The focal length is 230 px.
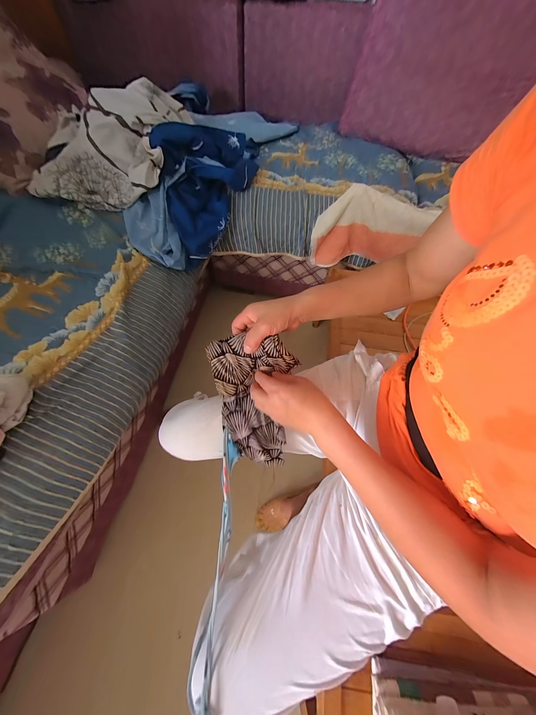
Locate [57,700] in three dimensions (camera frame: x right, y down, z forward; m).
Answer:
(-0.759, 1.237, 0.830)

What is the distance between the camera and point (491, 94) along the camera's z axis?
30.55 inches

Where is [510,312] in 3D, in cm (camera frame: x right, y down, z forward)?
(16.3, -3.0, 15.4)

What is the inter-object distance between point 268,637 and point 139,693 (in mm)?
1297

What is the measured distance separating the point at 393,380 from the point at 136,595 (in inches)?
61.10

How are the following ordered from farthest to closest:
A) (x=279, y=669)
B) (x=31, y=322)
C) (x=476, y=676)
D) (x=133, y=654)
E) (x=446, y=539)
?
(x=133, y=654), (x=31, y=322), (x=476, y=676), (x=279, y=669), (x=446, y=539)

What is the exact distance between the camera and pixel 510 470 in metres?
0.150

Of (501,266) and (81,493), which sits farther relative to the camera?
(81,493)

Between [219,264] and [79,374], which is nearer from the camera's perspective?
[79,374]

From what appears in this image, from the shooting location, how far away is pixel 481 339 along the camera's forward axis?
0.168m

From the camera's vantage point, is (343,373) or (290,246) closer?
(343,373)

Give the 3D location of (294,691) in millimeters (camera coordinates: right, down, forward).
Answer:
(31, 388, 267)

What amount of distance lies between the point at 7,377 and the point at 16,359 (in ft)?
0.268

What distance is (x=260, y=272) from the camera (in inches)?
35.21

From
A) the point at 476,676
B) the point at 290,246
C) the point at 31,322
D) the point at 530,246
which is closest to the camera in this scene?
the point at 530,246

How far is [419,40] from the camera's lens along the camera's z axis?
0.744m

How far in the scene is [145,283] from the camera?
1.913 feet

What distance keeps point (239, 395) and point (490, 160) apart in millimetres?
372

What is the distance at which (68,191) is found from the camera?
0.653 metres

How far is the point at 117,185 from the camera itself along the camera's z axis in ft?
2.227

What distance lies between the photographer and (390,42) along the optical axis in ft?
2.484

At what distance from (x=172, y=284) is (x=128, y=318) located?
0.532ft

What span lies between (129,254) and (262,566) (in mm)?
734
